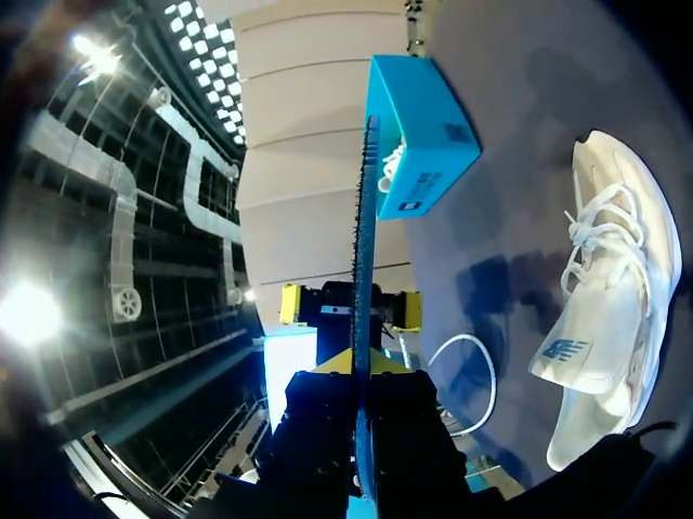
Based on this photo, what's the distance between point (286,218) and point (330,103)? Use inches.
It's about 47.5 inches.
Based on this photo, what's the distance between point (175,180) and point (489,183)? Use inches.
It's about 220.7 inches.
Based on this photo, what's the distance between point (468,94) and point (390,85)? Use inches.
It's about 5.7 inches.
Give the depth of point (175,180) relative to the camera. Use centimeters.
Its depth is about 347.9 centimeters.
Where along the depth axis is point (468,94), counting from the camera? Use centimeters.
Looks like 29.2 centimeters.
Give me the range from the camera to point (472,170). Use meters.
Roughly 0.363 meters.
